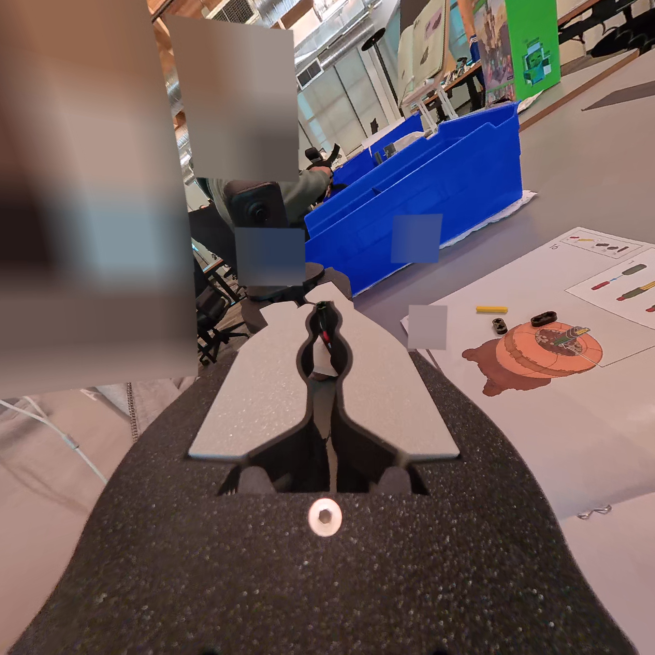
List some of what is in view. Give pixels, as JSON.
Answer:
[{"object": "red axle", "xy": [326, 336]}, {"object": "green tube", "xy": [323, 308]}]

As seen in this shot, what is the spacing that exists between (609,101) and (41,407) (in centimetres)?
80.3

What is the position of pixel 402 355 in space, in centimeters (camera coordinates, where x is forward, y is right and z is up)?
(9.3, 2.5, -1.0)

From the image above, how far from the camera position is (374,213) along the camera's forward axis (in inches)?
13.09

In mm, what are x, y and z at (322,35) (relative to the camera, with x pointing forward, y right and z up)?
(4951, -89, 5251)

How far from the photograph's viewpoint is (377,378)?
0.084m

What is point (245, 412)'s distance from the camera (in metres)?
0.073

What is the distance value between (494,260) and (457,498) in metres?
0.289

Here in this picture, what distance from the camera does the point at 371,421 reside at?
71mm

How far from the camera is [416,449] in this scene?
0.212 ft

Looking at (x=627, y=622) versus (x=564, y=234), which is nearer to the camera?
(x=627, y=622)

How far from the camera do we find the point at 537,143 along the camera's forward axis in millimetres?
460

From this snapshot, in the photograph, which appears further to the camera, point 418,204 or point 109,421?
point 418,204

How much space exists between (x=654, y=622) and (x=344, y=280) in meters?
0.209

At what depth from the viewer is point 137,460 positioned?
62 mm

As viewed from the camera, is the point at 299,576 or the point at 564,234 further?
the point at 564,234

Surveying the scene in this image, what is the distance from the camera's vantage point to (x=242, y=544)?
0.150 ft

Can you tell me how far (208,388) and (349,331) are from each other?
0.052 metres
